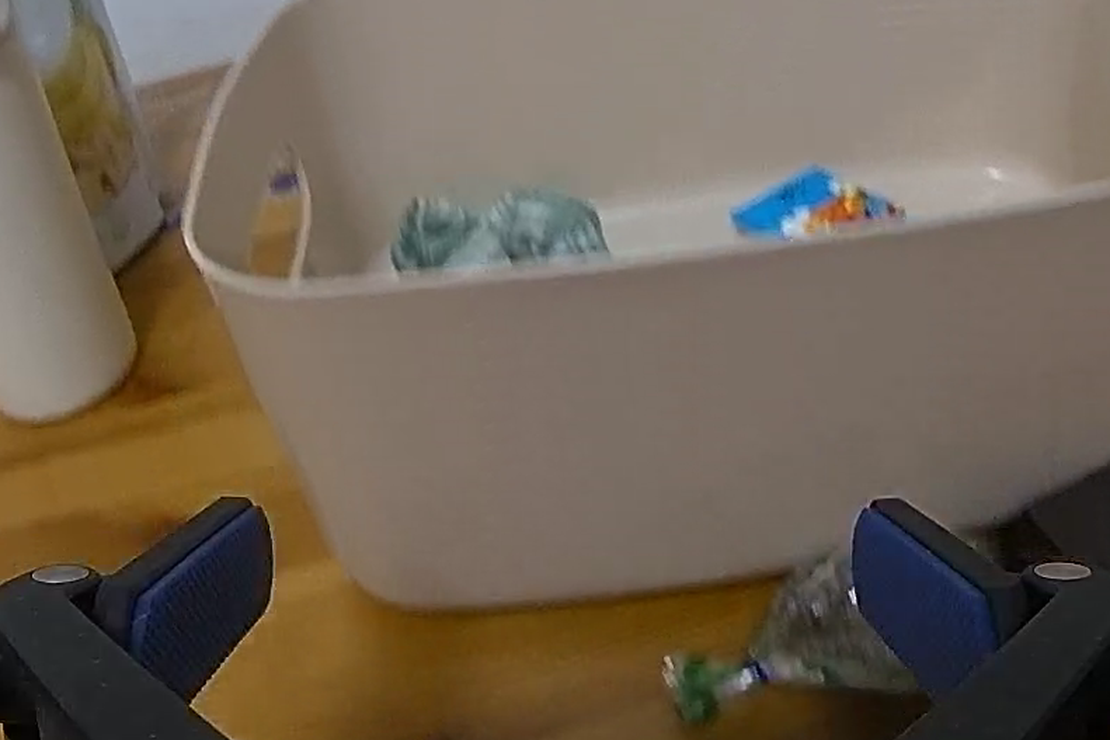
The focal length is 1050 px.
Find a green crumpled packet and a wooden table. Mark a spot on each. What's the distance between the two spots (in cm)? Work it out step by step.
Green crumpled packet: at (500, 229), depth ~ 36.0 cm
Wooden table: at (9, 510), depth ~ 31.2 cm
Offset in the image plane ~ 19.0 cm
Depth offset = 36.0 - 31.2 = 4.8 cm
Distance = sqrt(offset in the image plane**2 + depth offset**2) = sqrt(19.0**2 + 4.8**2) = 19.6 cm
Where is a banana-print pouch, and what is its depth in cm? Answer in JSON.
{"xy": [86, 75], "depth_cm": 41.0}
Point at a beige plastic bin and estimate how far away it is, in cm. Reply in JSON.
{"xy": [710, 412], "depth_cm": 21.0}
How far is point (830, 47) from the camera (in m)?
0.376
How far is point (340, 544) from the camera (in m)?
0.248
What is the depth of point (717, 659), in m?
0.244
